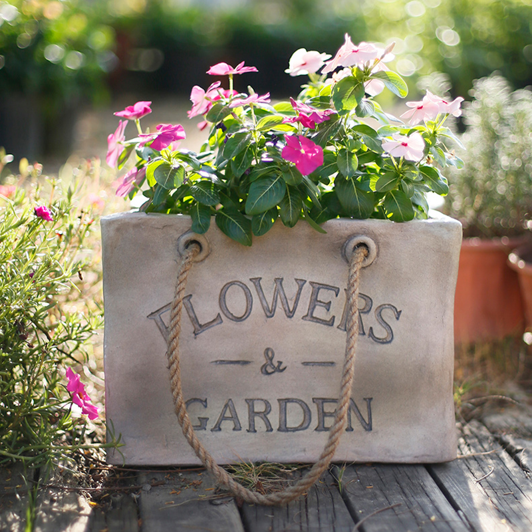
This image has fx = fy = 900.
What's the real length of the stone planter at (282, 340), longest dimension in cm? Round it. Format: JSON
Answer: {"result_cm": 31}
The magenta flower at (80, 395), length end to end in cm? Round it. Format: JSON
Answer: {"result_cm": 5}
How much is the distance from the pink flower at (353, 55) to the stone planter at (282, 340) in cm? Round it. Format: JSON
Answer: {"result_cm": 25}
